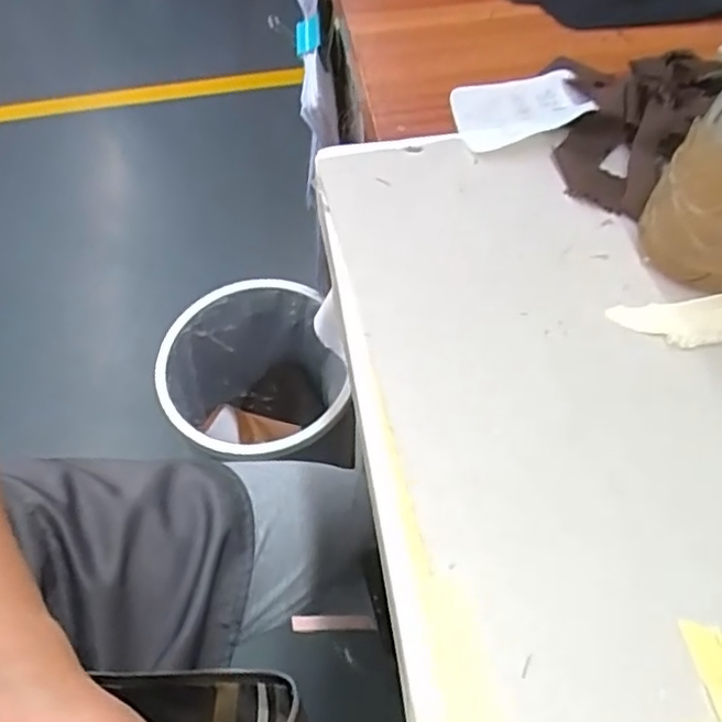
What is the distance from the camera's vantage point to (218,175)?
1487 millimetres

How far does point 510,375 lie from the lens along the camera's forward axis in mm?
332

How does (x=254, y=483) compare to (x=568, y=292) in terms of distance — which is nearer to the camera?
(x=568, y=292)

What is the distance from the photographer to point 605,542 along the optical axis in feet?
0.956

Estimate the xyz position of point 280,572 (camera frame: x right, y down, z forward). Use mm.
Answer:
(-64, 162, 527)

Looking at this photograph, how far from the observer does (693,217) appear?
0.326 m

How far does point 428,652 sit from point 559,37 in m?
0.417

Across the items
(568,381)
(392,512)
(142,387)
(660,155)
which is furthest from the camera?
(142,387)

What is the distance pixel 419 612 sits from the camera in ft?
0.893

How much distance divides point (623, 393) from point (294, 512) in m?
0.295

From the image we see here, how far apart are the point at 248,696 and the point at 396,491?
17.0 cm

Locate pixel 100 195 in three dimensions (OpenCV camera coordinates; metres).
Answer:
(-0.627, -0.399, 1.581)

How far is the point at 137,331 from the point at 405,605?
1490 millimetres

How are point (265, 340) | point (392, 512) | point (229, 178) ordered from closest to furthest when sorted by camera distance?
point (392, 512) < point (265, 340) < point (229, 178)

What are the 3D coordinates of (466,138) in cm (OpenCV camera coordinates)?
(6.4, -13.9, 41.7)

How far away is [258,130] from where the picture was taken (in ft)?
4.853

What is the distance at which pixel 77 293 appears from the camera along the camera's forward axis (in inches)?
64.72

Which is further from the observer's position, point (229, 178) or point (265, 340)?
point (229, 178)

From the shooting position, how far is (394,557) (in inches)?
11.10

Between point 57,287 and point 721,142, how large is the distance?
163.3 cm

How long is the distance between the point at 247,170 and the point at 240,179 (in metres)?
0.027

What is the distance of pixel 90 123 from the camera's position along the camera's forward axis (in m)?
1.535

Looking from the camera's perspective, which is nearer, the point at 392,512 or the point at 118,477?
the point at 392,512
